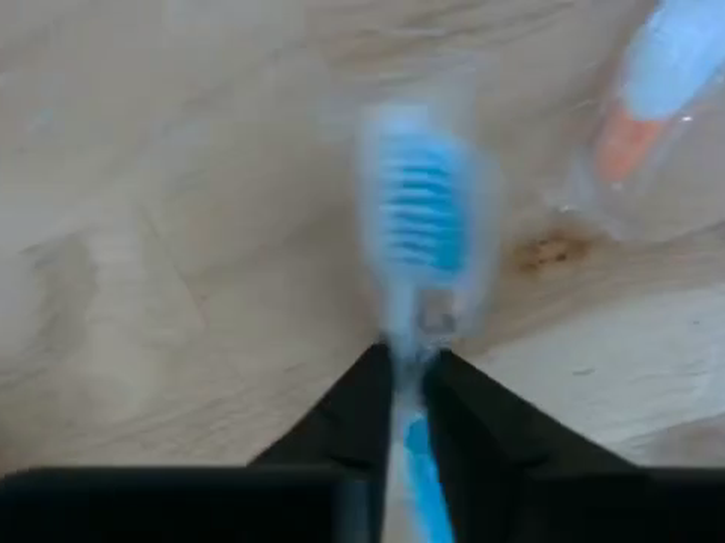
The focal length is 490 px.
Measure the straight-line distance from the orange-and-white toothbrush located at [657, 91] to the surface at [366, 30]. I need it in cm. Tell me briefly. The distance is about 4.8cm.
In this picture, how far from the camera is the surface at [604, 340] (cm)? Tell me briefly. 10.1cm.
Is the orange-and-white toothbrush located at [657, 91] further back in the scene than the surface at [233, 462]? (Y/N) N
Please report the distance between the lens and the surface at [227, 389]. I need it in cm. Tell me briefly. Somewhere near 11.0cm.
Is it the surface at [58, 427] or the surface at [408, 128] that's closer to the camera? Tell me briefly. The surface at [408, 128], it seems.
Estimate how far from the lens the surface at [629, 202] is. I need it in cm. Tell me briefly. I'd estimate 8.9cm.
How far away does the surface at [366, 30] sit from the point where this was shot (cm)? Tell me briefly. Maybe 8.0cm.
How long would a straight line from the surface at [233, 462] to the surface at [58, 427] be (cm)? Tell me briefly. About 4.3cm, straight-line.
